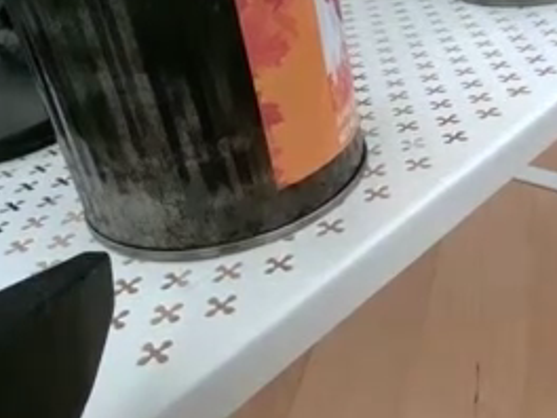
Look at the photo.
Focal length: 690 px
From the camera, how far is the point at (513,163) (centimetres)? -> 17.8 cm.
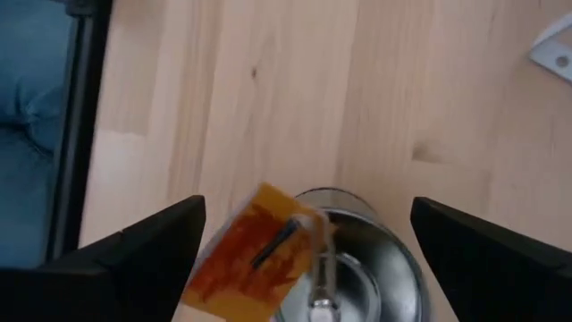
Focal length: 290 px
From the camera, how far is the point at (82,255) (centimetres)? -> 6.2 cm.
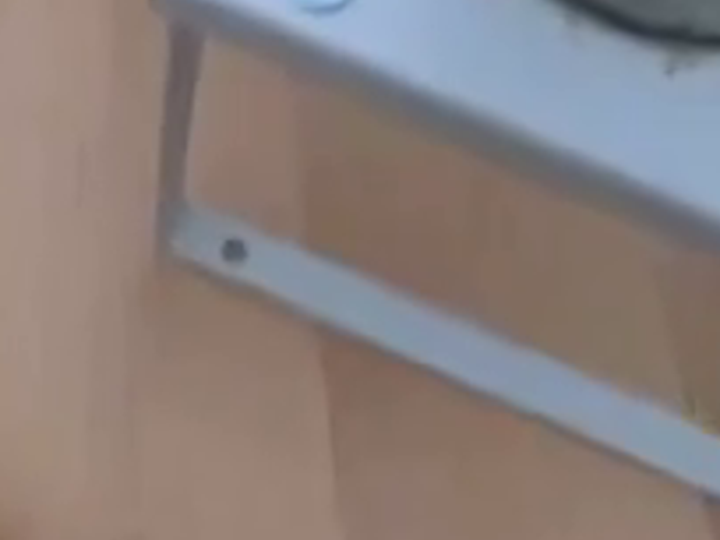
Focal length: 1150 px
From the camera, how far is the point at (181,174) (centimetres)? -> 28.3 cm.
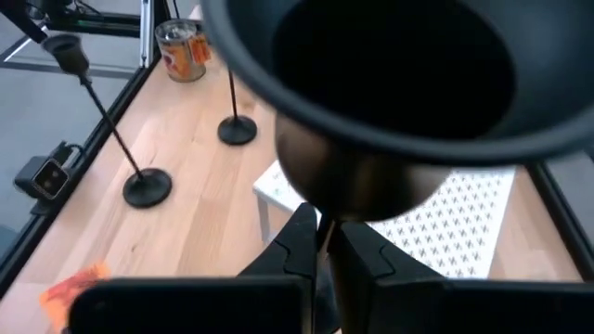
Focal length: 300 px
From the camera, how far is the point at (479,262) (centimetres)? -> 25.5 cm.
